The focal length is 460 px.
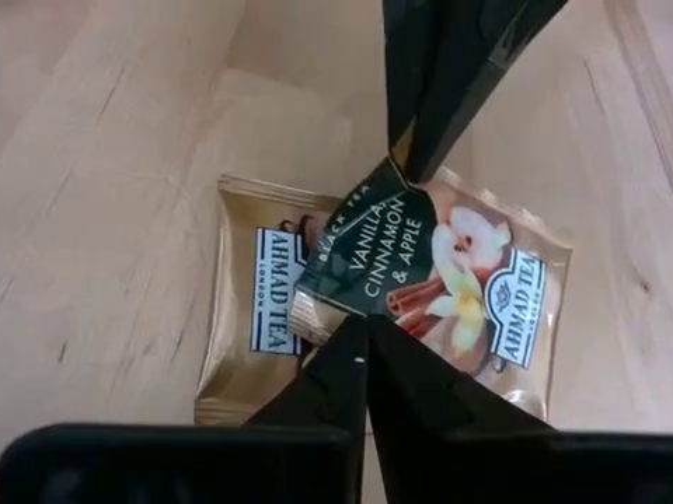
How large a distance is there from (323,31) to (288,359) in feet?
0.44

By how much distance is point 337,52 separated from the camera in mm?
176

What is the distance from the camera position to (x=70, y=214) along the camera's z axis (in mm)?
111

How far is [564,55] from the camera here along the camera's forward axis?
0.23 metres

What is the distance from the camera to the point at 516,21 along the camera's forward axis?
108mm

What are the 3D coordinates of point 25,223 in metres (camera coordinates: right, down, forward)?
(-0.076, -0.007, 0.106)

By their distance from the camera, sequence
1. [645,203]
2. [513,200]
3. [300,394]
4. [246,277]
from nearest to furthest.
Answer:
[300,394] → [246,277] → [513,200] → [645,203]

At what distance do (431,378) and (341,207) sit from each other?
0.06m

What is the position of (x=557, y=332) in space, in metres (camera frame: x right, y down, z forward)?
(0.066, 0.024, 0.140)

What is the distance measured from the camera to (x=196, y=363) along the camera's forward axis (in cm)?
10.3

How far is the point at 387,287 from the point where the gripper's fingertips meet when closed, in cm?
1.8

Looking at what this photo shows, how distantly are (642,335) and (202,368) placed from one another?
13.9cm

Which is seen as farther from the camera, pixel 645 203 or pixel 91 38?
pixel 645 203

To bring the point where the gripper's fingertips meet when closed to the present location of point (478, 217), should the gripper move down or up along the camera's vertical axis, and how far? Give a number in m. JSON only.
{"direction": "up", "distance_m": 0.031}

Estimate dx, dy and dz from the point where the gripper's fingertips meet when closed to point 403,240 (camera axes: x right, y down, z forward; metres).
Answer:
(0.015, -0.024, 0.017)

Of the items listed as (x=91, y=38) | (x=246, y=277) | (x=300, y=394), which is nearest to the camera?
(x=300, y=394)

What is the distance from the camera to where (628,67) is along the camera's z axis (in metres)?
0.24

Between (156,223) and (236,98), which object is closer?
(156,223)

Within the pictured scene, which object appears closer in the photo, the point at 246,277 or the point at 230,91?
the point at 246,277

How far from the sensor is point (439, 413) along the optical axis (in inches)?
2.48

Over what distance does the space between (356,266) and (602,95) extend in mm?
175

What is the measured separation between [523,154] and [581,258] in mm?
46

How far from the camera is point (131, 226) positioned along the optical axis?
114 mm

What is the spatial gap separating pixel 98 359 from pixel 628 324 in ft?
0.52

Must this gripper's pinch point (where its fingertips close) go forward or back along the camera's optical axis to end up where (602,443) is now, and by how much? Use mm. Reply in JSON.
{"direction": "back", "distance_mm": 73}

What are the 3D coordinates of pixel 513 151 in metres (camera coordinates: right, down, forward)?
(0.068, -0.038, 0.178)

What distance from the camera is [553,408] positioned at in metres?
0.13
